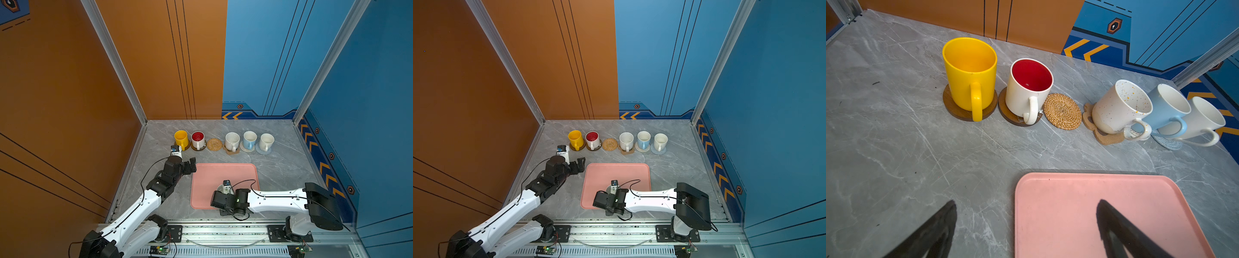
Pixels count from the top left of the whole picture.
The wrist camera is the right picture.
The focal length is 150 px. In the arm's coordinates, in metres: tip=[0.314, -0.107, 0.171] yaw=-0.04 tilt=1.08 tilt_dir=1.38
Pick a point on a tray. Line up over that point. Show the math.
Tray: pixel (1060, 212)
Spot straight below the gripper: (997, 222)
Error right in the image ~ 0.106 m
Error up in the image ~ 0.014 m
Image right, in the arm's axes = (cos(yaw), sin(yaw)) = (cos(-0.04), sin(-0.04)) = (0.999, -0.040)
Image up, in the arm's axes = (-sin(yaw), cos(yaw)) = (0.040, 0.999)
Move = error right * image right + error up * image up = 0.106 * (0.999, -0.040) + 0.014 * (0.040, 0.999) = (0.106, 0.010) m
Target = tip + move = (0.314, -0.107) + (0.106, 0.010) = (0.420, -0.097) m
Length of the move = sqrt(0.106**2 + 0.010**2) = 0.106 m
Lined up before the move (within 0.02 m)? 0.106 >= 0.02, so no
